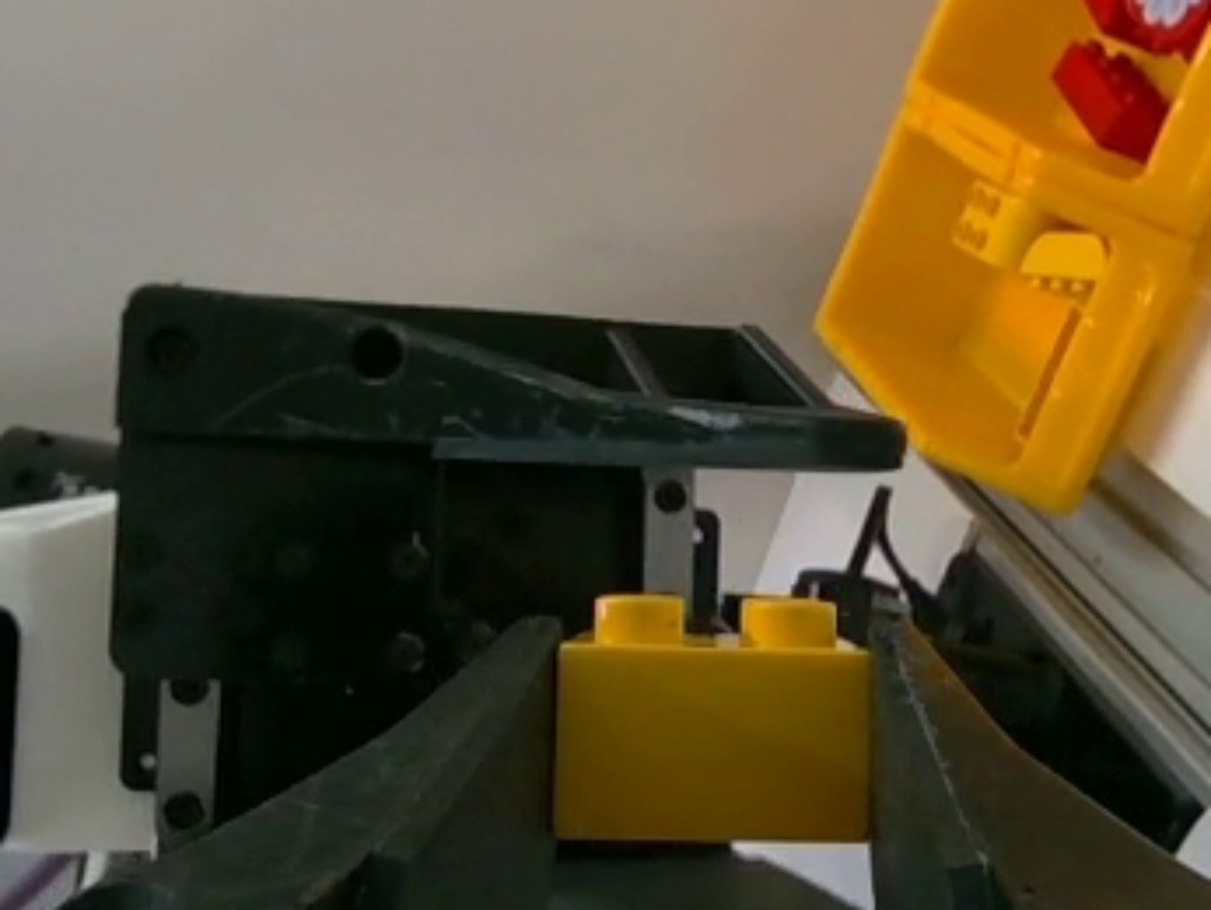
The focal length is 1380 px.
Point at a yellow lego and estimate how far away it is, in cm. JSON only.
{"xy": [694, 740], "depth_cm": 13.6}
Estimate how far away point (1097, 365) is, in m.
0.54
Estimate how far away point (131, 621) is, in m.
0.21
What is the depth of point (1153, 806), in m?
0.50
